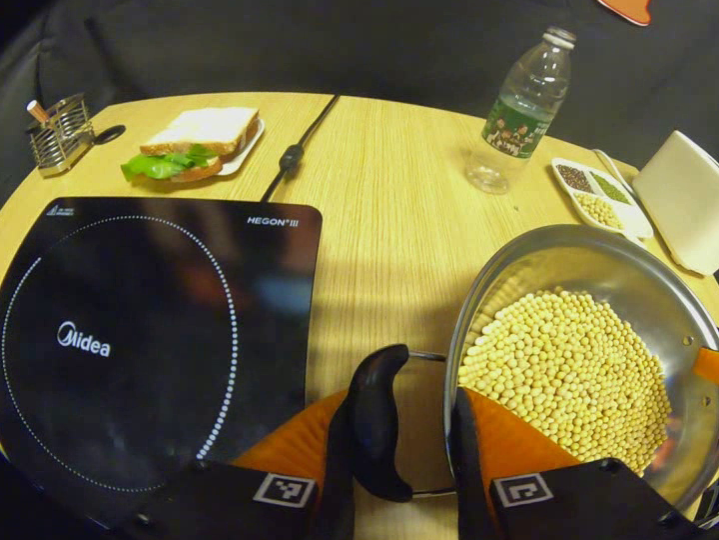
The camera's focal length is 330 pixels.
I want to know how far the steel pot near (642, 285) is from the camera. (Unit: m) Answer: Looks like 0.195 m.
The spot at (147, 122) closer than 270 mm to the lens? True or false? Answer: false
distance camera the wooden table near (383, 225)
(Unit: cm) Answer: I'd say 27.7 cm.
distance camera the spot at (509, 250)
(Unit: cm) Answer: Close to 17.0 cm.
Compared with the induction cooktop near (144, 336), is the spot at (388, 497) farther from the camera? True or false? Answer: false
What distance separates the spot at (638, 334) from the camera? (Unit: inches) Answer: Maybe 8.0 in.
